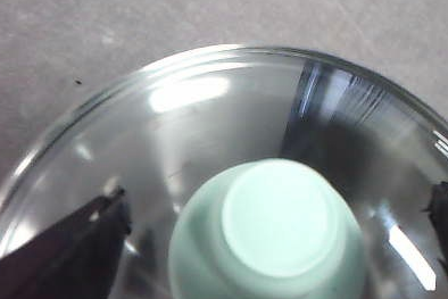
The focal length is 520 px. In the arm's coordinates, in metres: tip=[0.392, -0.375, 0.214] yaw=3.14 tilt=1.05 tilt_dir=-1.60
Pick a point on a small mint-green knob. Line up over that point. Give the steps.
Small mint-green knob: at (272, 248)
Where the gripper would land: (285, 200)
Offset right in the image ≈ -0.003 m
Offset up in the image ≈ -0.014 m
Image right, in the arm's axes = (cos(yaw), sin(yaw)) = (cos(3.14), sin(3.14)) = (-1.000, 0.002)
Image up, in the arm's axes = (-sin(yaw), cos(yaw)) = (-0.002, -1.000)
Move = offset right * image right + offset up * image up = -0.003 * (-1.000, 0.002) + (-0.014) * (-0.002, -1.000) = (0.003, 0.014) m
Goal = tip + move = (0.392, -0.375) + (0.003, 0.014) = (0.395, -0.361) m
Length of the move = sqrt(0.003^2 + 0.014^2) = 0.014 m
Lined up before the move (within 0.02 m)? 0.014 < 0.02, so yes
